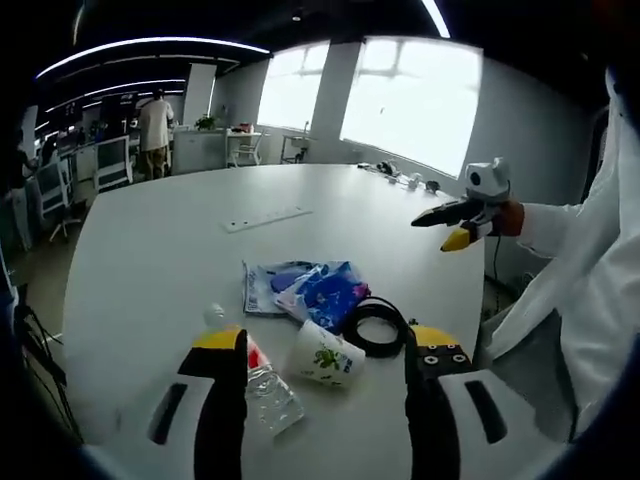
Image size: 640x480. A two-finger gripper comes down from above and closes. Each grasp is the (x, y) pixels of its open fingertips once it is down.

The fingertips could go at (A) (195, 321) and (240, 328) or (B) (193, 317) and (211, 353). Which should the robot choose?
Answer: A

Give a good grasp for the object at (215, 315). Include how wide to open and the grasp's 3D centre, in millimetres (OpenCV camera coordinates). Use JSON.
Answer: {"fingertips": [[200, 330], [233, 322]], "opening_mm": 50, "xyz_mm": [-150, 121, 243]}

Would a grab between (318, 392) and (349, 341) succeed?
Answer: Yes

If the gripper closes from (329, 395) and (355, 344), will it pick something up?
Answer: Yes

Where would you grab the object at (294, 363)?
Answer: [[306, 389], [341, 336]]

